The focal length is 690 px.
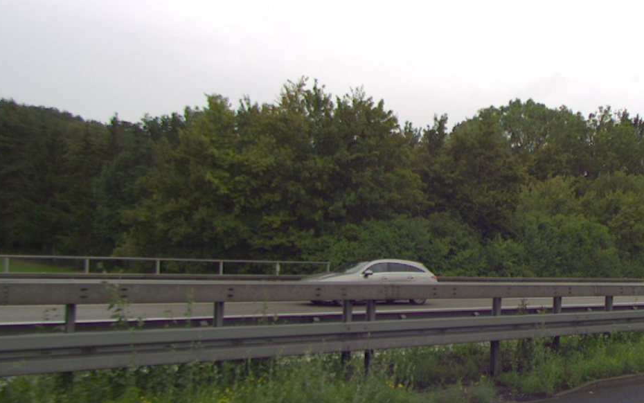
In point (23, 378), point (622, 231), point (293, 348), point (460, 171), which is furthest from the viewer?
point (622, 231)

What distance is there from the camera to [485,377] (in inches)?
355

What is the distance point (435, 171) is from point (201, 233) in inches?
500

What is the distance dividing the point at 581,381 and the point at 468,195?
84.6ft

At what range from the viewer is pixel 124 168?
82.9 m

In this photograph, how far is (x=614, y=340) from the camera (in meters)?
9.95

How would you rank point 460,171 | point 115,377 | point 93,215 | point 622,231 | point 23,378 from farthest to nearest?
point 93,215, point 622,231, point 460,171, point 115,377, point 23,378

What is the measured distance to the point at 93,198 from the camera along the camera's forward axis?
8591cm

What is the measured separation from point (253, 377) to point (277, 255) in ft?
74.6

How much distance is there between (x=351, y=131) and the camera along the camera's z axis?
1191 inches

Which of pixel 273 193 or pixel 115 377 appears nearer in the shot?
pixel 115 377

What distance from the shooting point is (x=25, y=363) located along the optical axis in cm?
585

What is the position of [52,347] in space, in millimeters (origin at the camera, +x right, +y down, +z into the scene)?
(-2173, 1162, 5988)

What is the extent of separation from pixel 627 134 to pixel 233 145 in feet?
163

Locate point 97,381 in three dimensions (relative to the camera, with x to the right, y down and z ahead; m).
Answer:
(-2.11, 1.67, 6.87)

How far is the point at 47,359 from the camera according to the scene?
5.93 metres

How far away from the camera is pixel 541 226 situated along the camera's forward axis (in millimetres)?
35884

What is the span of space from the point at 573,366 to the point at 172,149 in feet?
78.4

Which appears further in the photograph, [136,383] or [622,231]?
[622,231]

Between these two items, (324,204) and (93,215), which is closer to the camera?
(324,204)

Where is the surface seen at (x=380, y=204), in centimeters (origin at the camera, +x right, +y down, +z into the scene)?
(310, 16, 3625)

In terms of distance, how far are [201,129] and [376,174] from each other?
754 cm

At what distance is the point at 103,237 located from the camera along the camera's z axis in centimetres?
8165
